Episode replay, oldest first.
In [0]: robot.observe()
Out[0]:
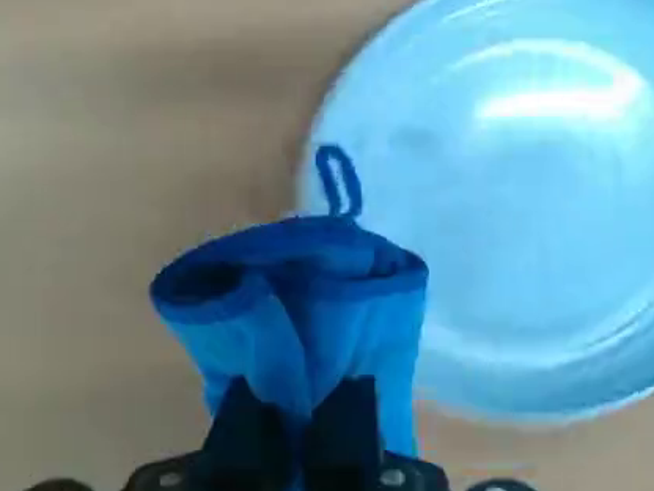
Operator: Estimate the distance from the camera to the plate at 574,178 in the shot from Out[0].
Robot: ~263 mm
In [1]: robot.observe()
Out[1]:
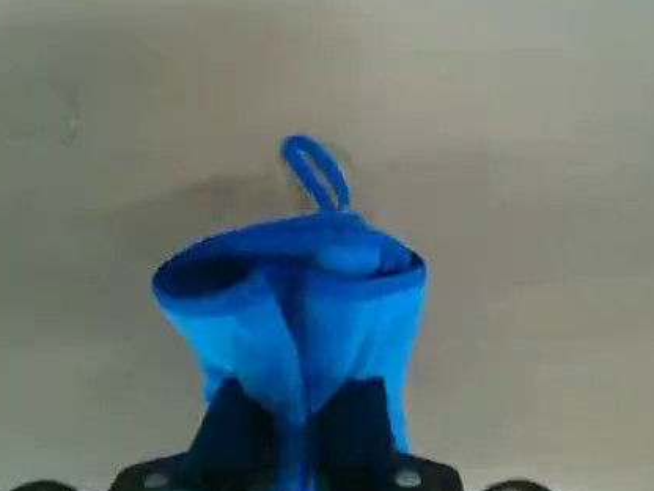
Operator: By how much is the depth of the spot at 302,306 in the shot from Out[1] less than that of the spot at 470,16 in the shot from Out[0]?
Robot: 105 mm
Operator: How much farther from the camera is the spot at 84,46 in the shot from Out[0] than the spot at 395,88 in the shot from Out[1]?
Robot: 59 mm
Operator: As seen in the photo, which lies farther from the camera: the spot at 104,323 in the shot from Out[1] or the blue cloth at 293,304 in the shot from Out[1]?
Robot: the spot at 104,323 in the shot from Out[1]
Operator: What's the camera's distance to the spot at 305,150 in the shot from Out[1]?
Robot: ~225 mm
